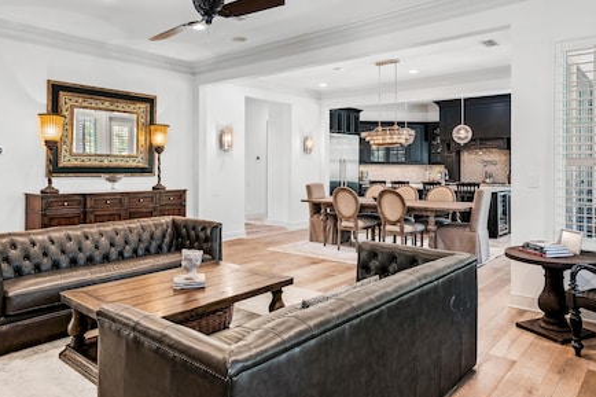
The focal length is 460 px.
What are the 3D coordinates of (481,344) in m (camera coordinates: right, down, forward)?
(1.31, 1.03, 3.33)

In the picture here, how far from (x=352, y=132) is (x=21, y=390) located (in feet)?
31.8

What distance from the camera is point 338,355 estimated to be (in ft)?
5.53

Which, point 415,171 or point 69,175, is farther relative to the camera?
point 415,171

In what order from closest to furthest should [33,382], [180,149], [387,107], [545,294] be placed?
[33,382] → [545,294] → [180,149] → [387,107]

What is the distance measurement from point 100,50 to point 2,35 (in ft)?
3.85

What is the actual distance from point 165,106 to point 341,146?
16.9ft

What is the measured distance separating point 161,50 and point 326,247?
3.77m

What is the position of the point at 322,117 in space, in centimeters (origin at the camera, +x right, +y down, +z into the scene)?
(52, -176, 995)

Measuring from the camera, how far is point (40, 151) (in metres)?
5.67

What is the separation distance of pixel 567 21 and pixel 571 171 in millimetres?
1240

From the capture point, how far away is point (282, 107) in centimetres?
945

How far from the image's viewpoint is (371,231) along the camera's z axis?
7570mm

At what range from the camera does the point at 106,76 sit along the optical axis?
627 cm

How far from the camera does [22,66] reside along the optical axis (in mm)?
5451

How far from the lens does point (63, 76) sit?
230 inches

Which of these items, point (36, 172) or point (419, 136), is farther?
point (419, 136)

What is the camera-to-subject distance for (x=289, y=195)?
954cm

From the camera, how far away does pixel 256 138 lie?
11.1 m

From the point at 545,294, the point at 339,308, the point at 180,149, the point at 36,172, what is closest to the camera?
the point at 339,308

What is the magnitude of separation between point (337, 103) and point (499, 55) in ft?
12.5

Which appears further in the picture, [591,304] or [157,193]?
[157,193]

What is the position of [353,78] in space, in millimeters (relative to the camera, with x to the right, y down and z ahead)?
(1000, -2149, 8240)
